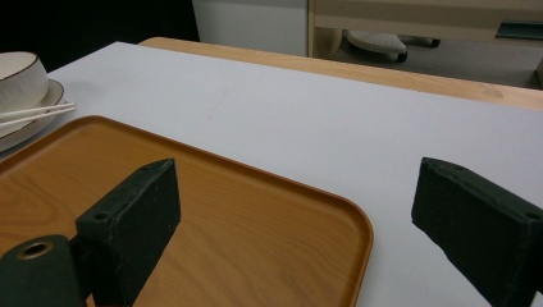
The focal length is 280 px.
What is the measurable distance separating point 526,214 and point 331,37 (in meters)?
1.713

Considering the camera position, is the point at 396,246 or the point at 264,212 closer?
the point at 396,246

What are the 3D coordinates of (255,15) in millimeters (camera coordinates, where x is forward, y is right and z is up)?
(1398, -75, 699)

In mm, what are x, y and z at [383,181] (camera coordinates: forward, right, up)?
(255, 104, -25)

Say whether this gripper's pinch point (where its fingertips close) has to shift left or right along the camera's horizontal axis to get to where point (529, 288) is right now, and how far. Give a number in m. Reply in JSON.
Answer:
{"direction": "right", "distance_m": 0.050}

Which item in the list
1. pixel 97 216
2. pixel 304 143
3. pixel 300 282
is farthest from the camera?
pixel 304 143

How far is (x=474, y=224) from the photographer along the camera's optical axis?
73 mm

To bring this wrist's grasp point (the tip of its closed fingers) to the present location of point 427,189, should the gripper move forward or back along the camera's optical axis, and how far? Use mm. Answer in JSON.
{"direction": "back", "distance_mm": 21}

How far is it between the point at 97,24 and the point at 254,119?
3.102 feet

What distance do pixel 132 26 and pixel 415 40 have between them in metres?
1.605

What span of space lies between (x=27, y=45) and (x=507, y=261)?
3.913 ft

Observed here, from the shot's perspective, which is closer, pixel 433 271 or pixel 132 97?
pixel 433 271

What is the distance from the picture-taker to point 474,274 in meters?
0.075

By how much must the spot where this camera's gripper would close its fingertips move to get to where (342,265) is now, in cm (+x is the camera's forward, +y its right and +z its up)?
(8.4, 4.2, -7.1)

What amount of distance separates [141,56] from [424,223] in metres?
0.558

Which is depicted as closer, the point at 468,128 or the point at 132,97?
the point at 468,128

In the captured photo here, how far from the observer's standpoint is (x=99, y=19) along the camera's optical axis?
95.9 cm

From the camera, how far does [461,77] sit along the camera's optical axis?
136.4 cm

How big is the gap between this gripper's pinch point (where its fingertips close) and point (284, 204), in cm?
13.4

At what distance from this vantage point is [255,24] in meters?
1.427

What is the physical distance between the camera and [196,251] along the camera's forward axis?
214 mm

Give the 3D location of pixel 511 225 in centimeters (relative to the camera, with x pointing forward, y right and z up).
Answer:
(6.2, 5.5, -1.6)

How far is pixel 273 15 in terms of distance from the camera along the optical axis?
53.55 inches

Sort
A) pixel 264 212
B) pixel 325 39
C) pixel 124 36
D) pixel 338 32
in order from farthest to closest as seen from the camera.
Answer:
pixel 338 32, pixel 325 39, pixel 124 36, pixel 264 212

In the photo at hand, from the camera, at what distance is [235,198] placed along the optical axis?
9.82 inches

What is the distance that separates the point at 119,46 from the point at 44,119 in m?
0.306

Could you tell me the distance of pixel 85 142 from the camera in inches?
12.95
